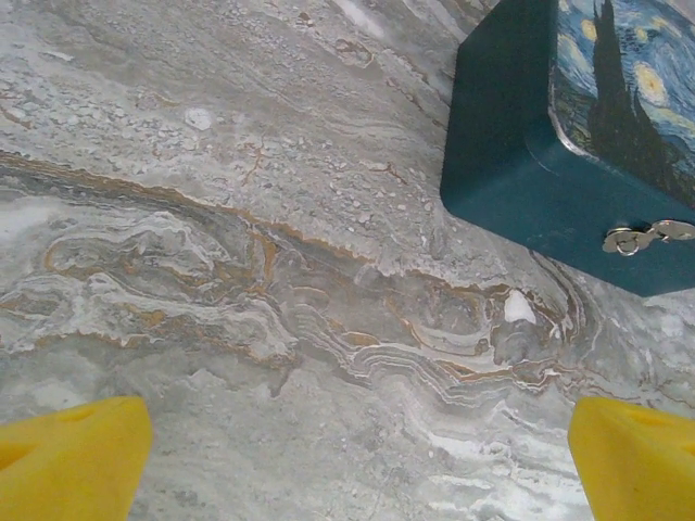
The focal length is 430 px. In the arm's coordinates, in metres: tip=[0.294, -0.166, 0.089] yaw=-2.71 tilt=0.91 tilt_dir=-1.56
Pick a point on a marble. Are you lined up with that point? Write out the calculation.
Marble: pixel (232, 249)
Going straight down, the gripper lands at: (261, 416)
Error right in the picture ≈ -0.015 m
Error up in the picture ≈ 0.062 m
Picture right, in the arm's axes = (cos(yaw), sin(yaw)) = (cos(-2.71), sin(-2.71)) = (-0.908, -0.418)
Picture up, in the arm's axes = (-sin(yaw), cos(yaw)) = (0.418, -0.908)
Move = error right × picture right + error up × picture up = -0.015 × (-0.908, -0.418) + 0.062 × (0.418, -0.908) = (0.040, -0.050) m
Target = tip + move = (0.294, -0.166) + (0.040, -0.050) = (0.334, -0.216) m
Distance to move = √(0.040² + (-0.050)²) = 0.064 m
Lined up (within 0.02 m)? 0.064 ≥ 0.02, so no
